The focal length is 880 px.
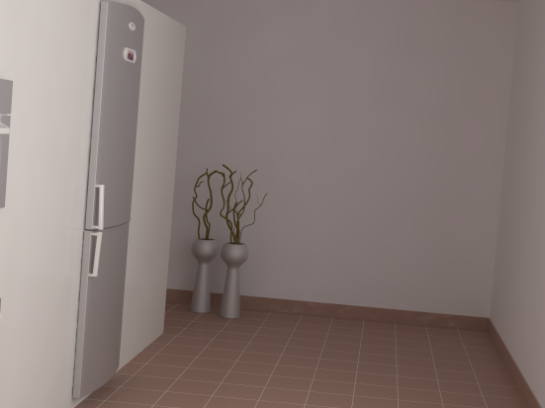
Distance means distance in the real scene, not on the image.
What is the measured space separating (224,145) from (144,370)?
2.32 metres

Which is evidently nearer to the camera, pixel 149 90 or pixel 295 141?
pixel 149 90

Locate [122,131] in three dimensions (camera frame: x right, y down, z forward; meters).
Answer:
(-0.73, -0.35, 4.34)

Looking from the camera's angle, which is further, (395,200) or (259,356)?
(395,200)

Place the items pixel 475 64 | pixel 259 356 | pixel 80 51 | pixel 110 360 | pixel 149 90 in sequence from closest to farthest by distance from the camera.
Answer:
pixel 80 51 < pixel 110 360 < pixel 149 90 < pixel 259 356 < pixel 475 64

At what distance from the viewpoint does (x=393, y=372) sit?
521 cm

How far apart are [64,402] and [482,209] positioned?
3.61 meters

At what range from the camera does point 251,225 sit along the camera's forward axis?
6785 mm

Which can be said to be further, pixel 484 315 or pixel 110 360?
pixel 484 315

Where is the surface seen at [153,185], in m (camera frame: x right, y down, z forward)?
(-0.70, -0.11, 5.27)

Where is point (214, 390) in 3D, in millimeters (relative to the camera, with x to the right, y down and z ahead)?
(-299, 972, 4636)

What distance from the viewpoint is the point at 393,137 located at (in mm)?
6598

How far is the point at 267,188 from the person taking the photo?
675cm

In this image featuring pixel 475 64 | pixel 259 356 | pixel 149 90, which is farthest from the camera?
pixel 475 64

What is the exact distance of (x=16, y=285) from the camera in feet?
11.3

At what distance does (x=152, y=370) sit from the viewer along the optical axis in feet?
16.2

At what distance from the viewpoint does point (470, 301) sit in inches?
260

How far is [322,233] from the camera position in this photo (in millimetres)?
6715

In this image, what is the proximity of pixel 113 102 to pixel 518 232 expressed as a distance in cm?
275

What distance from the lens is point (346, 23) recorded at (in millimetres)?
6586

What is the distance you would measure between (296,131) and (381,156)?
675mm

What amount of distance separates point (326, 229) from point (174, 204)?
3.91 ft

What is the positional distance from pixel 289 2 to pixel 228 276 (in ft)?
6.91
